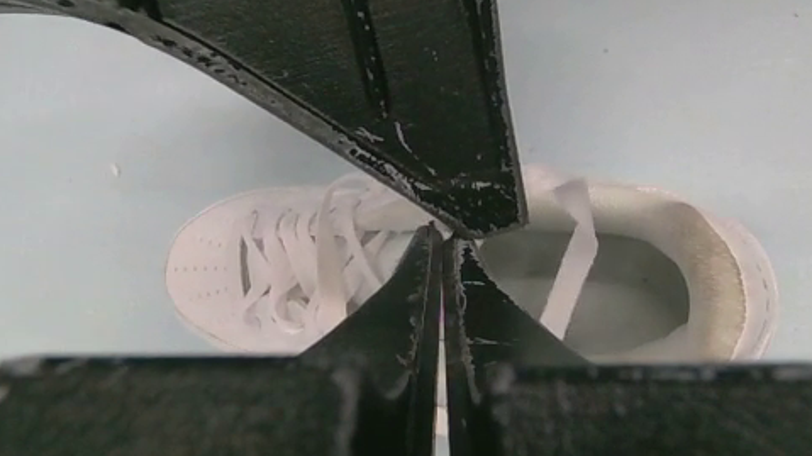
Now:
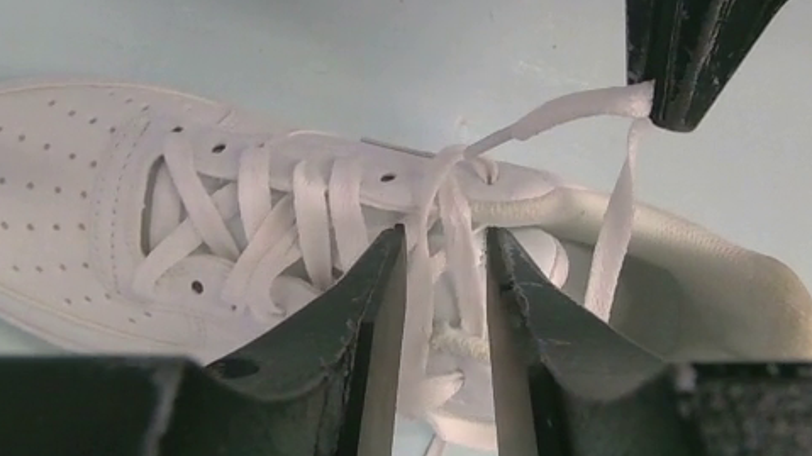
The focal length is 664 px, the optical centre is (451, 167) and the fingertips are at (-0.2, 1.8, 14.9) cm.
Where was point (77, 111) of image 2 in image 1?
[221, 217]
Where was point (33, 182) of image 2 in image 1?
[206, 266]
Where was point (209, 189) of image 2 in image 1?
[259, 247]
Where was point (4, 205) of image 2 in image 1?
[198, 283]
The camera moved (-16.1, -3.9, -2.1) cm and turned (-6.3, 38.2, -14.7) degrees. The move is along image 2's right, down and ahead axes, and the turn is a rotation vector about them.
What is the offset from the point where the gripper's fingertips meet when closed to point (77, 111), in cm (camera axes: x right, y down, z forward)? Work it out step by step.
Same point in image 1: (221, 217)
Lens distortion: small
Without the rotation = (221, 217) rotated by (6.3, -38.2, 14.7) degrees = (-578, -43)
Shift in x = -578 - 77 = -655 px
Pixels from centre = -578 - 451 = -1029 px
Depth = (focal length * move right - pixels from centre * move ahead) / shift = (664 * (-16.1) - (-1029) * (-2.1)) / (-655) = (-10690.4 - 2160.9) / (-655) = -12851.3 / (-655) = 19.6 cm
Right of the camera = (x - centre x) * depth / focal length = (77 - 451) * 19.6 / 664 = -11.0 cm
Down from the camera = (y - centre y) * depth / focal length = (111 - 167) * 19.6 / 664 = -1.7 cm
From the fingertips = (right, down, depth) - fingertips = (-11.0, -1.7, 19.6) - (-0.2, 1.8, 14.9) = (-10.8, -3.5, 4.7) cm
Between the fingers? no
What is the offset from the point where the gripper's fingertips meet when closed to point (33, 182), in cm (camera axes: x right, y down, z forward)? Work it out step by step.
Same point in image 1: (206, 266)
Lens distortion: small
Without the rotation = (206, 266) rotated by (6.3, -38.2, 14.7) degrees = (-646, 32)
Shift in x = -646 - 33 = -679 px
Pixels from centre = -646 - 451 = -1097 px
Depth = (focal length * move right - pixels from centre * move ahead) / shift = (664 * (-16.1) - (-1097) * (-2.1)) / (-679) = (-10690.4 - 2303.7) / (-679) = -12994.1 / (-679) = 19.1 cm
Right of the camera ≈ -12.2 cm
Down from the camera ≈ 0.4 cm
From the fingertips = (right, down, depth) - fingertips = (-12.2, 0.4, 19.1) - (-0.2, 1.8, 14.9) = (-12.0, -1.4, 4.2) cm
Between the fingers? no
